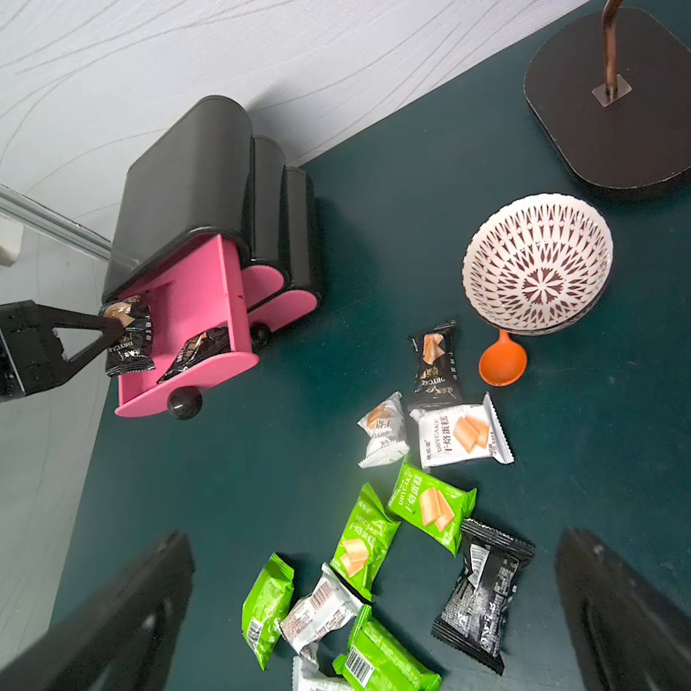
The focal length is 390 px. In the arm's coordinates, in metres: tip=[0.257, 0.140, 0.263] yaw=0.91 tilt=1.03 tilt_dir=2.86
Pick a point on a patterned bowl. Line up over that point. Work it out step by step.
Patterned bowl: at (536, 265)
Where the gripper would land: (543, 551)
Gap right in the image ≈ 0.037 m
Gap up in the image ≈ 0.218 m
Image right, in the arm's axes = (cos(yaw), sin(yaw)) = (cos(0.91), sin(0.91)) = (0.614, 0.790)
Image up, in the arm's axes = (-sin(yaw), cos(yaw)) = (-0.790, 0.614)
Move = gap right * image right + gap up * image up = 0.037 * (0.614, 0.790) + 0.218 * (-0.790, 0.614) = (-0.150, 0.163) m
Goal = tip + move = (0.257, 0.140) + (-0.150, 0.163) = (0.107, 0.303) m
Length of the move = sqrt((-0.150)^2 + 0.163^2) = 0.222 m
Already lined up (within 0.02 m)? 0.222 >= 0.02, so no
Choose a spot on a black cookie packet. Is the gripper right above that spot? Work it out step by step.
Black cookie packet: at (467, 627)
Where the gripper would land: (543, 551)
Gap right in the image ≈ -0.062 m
Gap up in the image ≈ -0.048 m
Image right, in the arm's axes = (cos(yaw), sin(yaw)) = (cos(0.91), sin(0.91)) = (0.614, 0.790)
Image up, in the arm's axes = (-sin(yaw), cos(yaw)) = (-0.790, 0.614)
Move = gap right * image right + gap up * image up = -0.062 * (0.614, 0.790) + (-0.048) * (-0.790, 0.614) = (0.000, -0.078) m
Goal = tip + move = (0.257, 0.140) + (0.000, -0.078) = (0.257, 0.062) m
Length of the move = sqrt(0.000^2 + (-0.078)^2) = 0.078 m
Lined up (within 0.02 m)? 0.078 >= 0.02, so no
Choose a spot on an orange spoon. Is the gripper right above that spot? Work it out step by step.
Orange spoon: at (501, 365)
Where the gripper would land: (543, 551)
Gap right in the image ≈ -0.008 m
Gap up in the image ≈ 0.139 m
Image right, in the arm's axes = (cos(yaw), sin(yaw)) = (cos(0.91), sin(0.91)) = (0.614, 0.790)
Image up, in the arm's axes = (-sin(yaw), cos(yaw)) = (-0.790, 0.614)
Move = gap right * image right + gap up * image up = -0.008 * (0.614, 0.790) + 0.139 * (-0.790, 0.614) = (-0.115, 0.079) m
Goal = tip + move = (0.257, 0.140) + (-0.115, 0.079) = (0.142, 0.219) m
Length of the move = sqrt((-0.115)^2 + 0.079^2) = 0.140 m
Lined up (within 0.02 m)? 0.140 >= 0.02, so no
